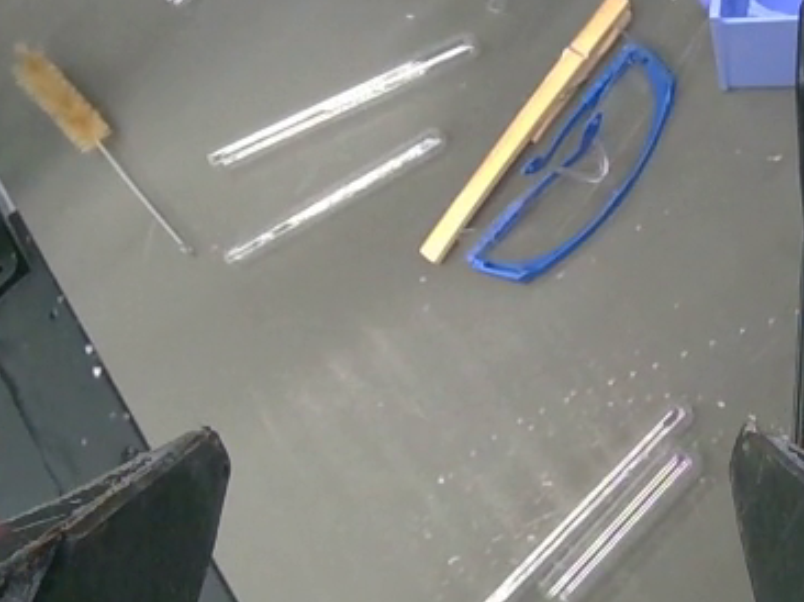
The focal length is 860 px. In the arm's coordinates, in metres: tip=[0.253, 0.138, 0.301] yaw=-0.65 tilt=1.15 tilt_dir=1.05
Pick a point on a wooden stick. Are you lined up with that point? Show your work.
Wooden stick: pixel (609, 23)
Going straight down, the gripper lands at: (643, 528)
Gap right in the picture ≈ -0.006 m
Gap up in the picture ≈ 0.266 m
Picture right, in the arm's axes = (cos(yaw), sin(yaw)) = (cos(-0.65), sin(-0.65)) = (0.796, -0.605)
Picture up, in the arm's axes = (-sin(yaw), cos(yaw)) = (0.605, 0.796)
Move = gap right · picture right + gap up · picture up = -0.006 · (0.796, -0.605) + 0.266 · (0.605, 0.796) = (0.156, 0.215) m
New position = tip + move = (0.253, 0.138) + (0.156, 0.215) = (0.409, 0.353) m
Distance to move = √(0.156² + 0.215²) = 0.266 m
Lined up (within 0.02 m)? 0.266 ≥ 0.02, so no
